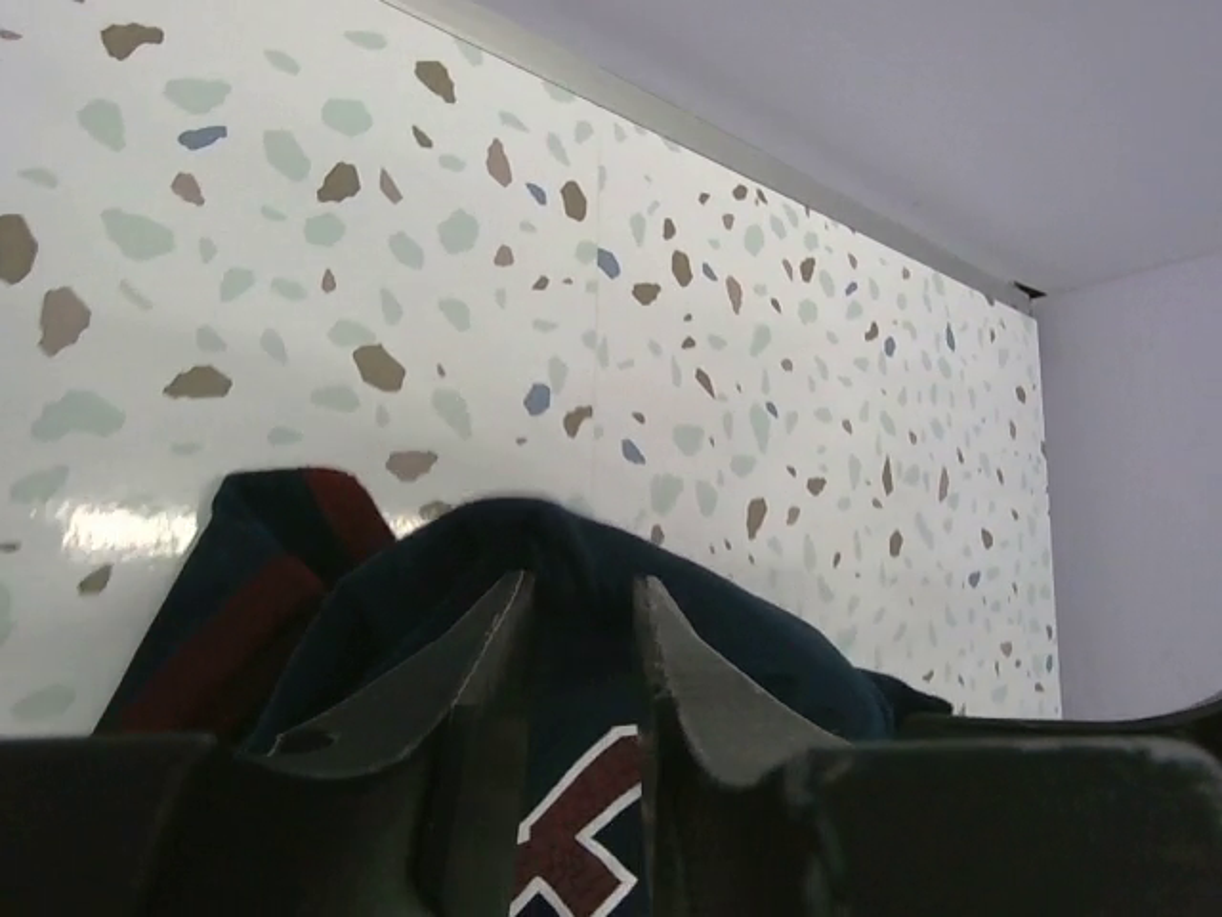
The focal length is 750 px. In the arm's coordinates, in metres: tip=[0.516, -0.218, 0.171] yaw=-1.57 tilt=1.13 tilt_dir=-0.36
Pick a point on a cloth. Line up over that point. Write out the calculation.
Cloth: pixel (298, 600)
Where the gripper would land: (344, 589)
Error right in the image ≈ -0.014 m
Error up in the image ≈ -0.004 m
Image right, in the arm's axes = (cos(yaw), sin(yaw)) = (cos(-1.57), sin(-1.57)) = (0.001, -1.000)
Image up, in the arm's axes = (-sin(yaw), cos(yaw)) = (1.000, 0.001)
Move = error right × image right + error up × image up = -0.014 × (0.001, -1.000) + (-0.004) × (1.000, 0.001) = (-0.004, 0.014) m
Goal = tip + move = (0.516, -0.218) + (-0.004, 0.014) = (0.512, -0.204) m
Length of the move = √((-0.004)² + 0.014²) = 0.015 m
Lined up already (within 0.02 m)? 0.015 < 0.02, so yes
